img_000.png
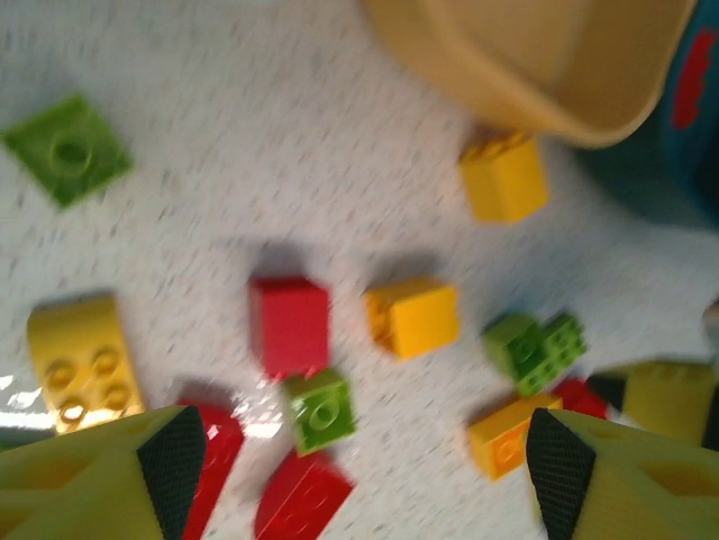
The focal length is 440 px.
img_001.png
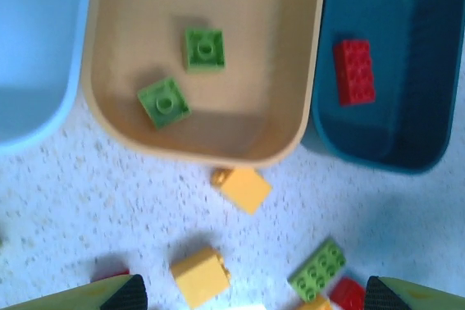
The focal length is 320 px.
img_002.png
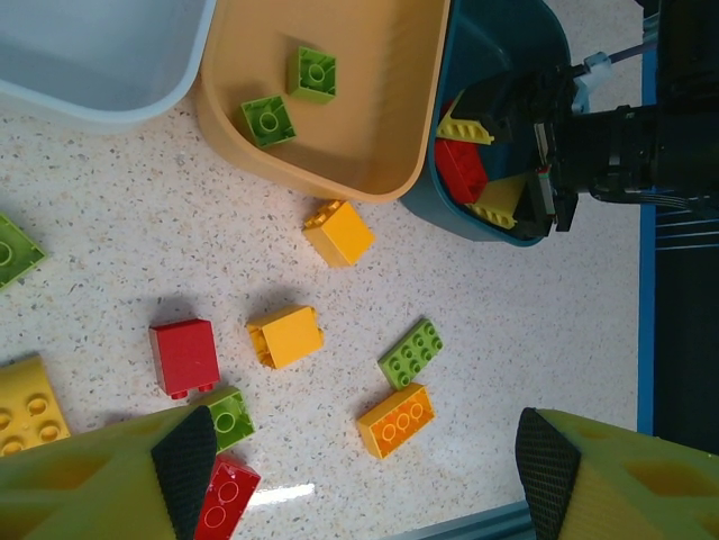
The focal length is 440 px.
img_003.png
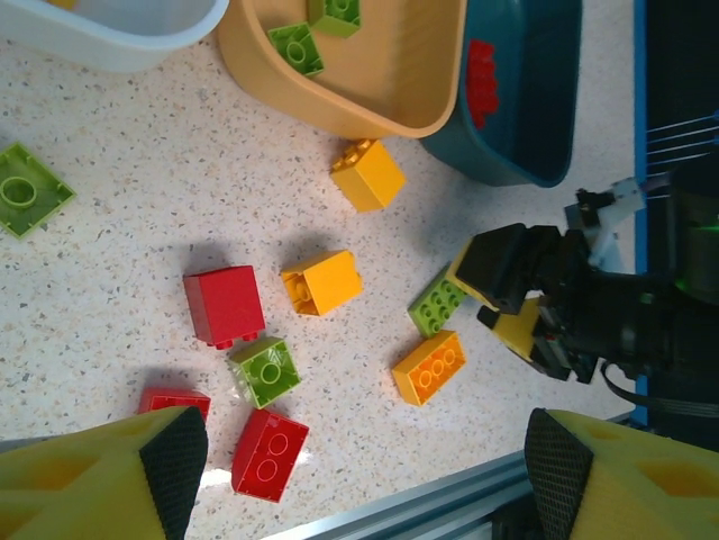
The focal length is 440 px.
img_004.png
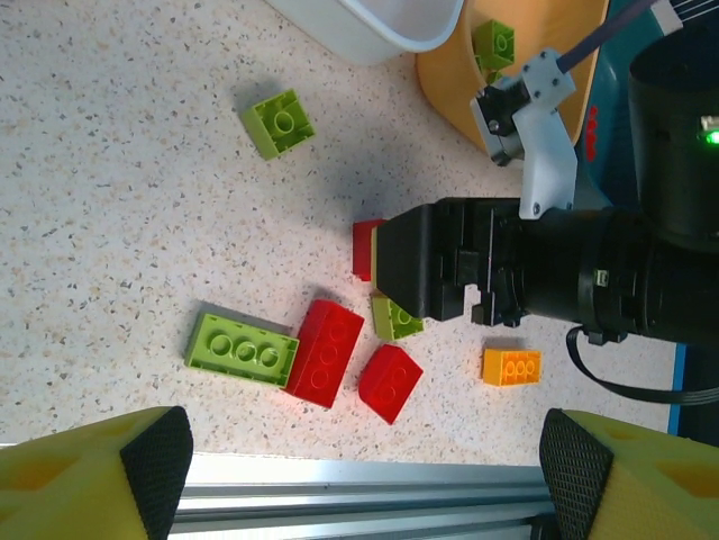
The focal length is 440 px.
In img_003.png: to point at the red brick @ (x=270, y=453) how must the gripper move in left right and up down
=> 5.8cm left and 14.7cm down.
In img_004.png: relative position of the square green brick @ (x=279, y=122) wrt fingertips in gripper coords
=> 5.5cm left, 3.1cm up and 21.5cm forward.
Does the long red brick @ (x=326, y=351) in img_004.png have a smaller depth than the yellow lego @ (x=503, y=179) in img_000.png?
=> No.
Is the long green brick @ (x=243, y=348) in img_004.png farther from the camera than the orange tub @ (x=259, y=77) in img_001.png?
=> No.
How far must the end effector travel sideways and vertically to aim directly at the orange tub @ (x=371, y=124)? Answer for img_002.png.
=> 0.3cm right and 1.3cm up.
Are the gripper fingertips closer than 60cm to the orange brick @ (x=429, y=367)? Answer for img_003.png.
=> Yes.
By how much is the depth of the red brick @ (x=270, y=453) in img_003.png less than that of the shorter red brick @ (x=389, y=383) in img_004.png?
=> 4.8cm.
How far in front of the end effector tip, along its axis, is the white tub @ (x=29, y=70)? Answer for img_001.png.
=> 17.7cm.
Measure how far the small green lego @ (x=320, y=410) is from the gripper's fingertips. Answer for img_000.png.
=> 13.5cm.
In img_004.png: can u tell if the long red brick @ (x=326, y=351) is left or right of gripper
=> Left.
